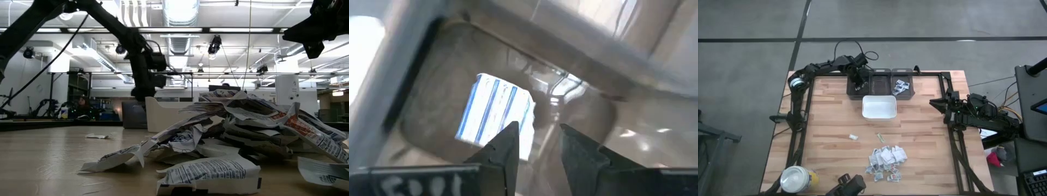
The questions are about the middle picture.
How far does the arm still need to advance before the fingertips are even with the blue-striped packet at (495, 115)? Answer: approximately 1.5 in
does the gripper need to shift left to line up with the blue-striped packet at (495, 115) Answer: yep
